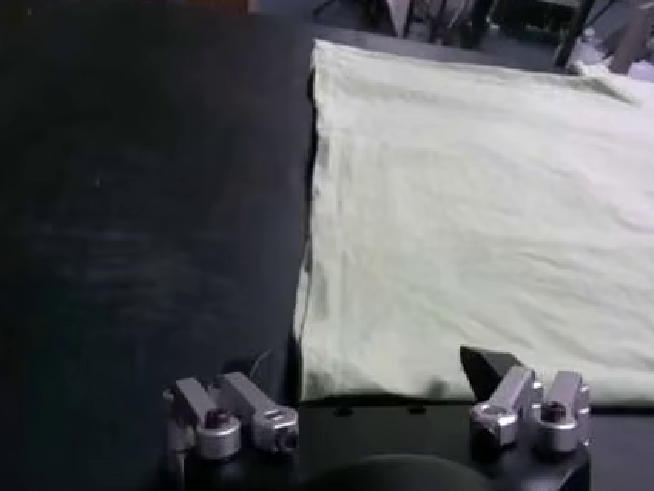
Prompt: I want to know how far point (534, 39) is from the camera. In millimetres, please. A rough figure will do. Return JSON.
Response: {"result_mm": 3593}

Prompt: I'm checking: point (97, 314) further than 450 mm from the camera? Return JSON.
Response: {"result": false}

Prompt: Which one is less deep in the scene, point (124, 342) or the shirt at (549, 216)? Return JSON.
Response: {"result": "point (124, 342)"}

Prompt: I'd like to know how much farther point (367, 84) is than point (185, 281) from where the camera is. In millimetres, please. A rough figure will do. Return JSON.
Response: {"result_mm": 231}

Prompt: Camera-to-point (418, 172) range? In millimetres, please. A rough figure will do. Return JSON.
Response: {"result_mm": 382}

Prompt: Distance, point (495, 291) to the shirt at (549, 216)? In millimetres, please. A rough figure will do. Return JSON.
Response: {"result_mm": 108}

